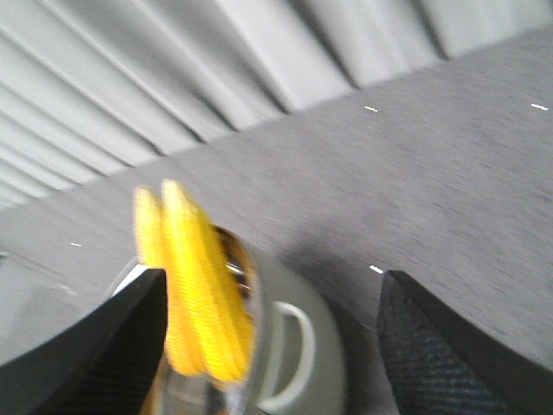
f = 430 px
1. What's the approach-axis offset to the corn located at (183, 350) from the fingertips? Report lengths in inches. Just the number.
8.3
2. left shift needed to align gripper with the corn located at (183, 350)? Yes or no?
Yes.
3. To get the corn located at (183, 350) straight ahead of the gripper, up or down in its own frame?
down
